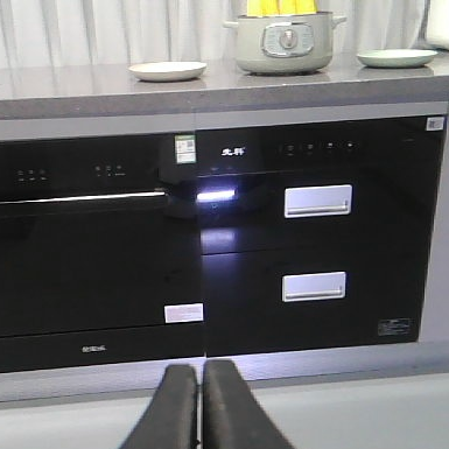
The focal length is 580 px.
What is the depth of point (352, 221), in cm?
143.8
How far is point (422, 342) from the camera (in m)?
1.61
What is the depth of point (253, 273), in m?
1.48
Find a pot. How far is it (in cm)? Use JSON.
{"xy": [273, 43], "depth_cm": 134.8}
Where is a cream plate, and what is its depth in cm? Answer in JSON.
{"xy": [152, 70], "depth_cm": 149.5}
